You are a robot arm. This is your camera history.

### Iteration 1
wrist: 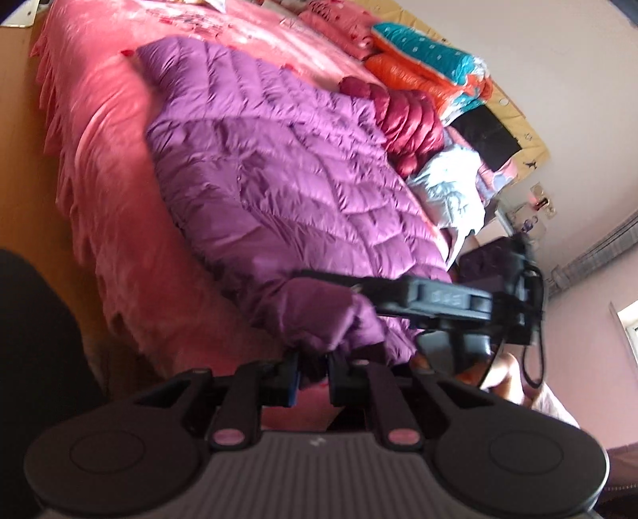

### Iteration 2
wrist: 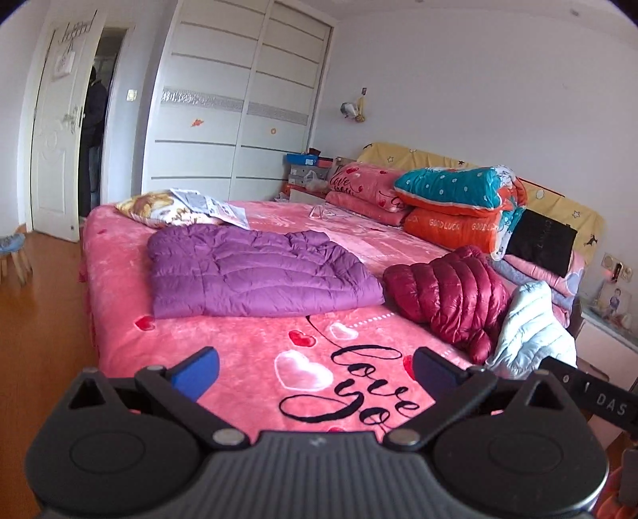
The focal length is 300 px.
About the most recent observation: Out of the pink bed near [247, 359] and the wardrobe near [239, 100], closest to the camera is the pink bed.
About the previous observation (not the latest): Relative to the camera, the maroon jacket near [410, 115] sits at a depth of 65 centimetres.
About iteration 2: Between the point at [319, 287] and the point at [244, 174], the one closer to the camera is the point at [319, 287].
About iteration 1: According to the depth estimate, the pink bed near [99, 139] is 26 centimetres from the camera.
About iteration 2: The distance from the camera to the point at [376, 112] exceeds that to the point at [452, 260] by 141 centimetres.
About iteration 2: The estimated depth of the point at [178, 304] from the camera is 47 centimetres.
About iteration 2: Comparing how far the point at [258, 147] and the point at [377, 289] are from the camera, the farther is the point at [258, 147].
